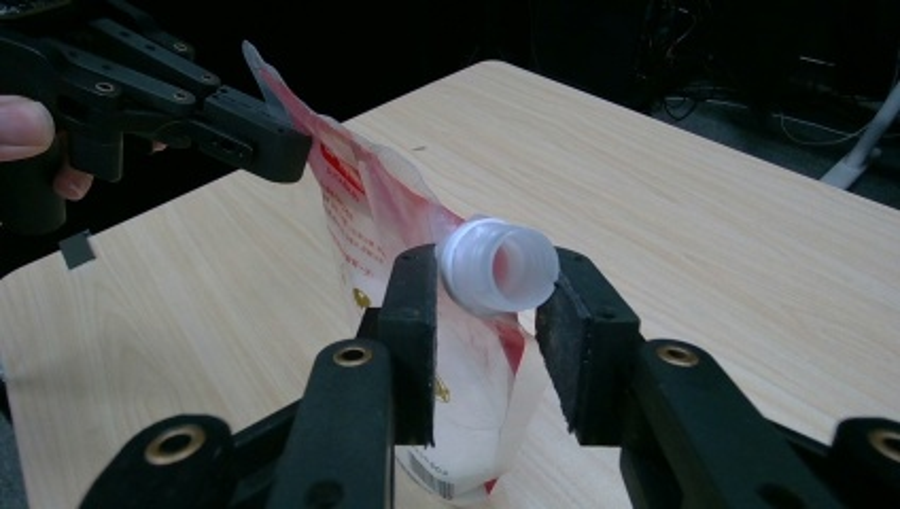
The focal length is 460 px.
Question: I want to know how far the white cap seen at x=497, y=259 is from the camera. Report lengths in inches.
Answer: 3.1in.

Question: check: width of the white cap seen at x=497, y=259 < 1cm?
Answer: Nope.

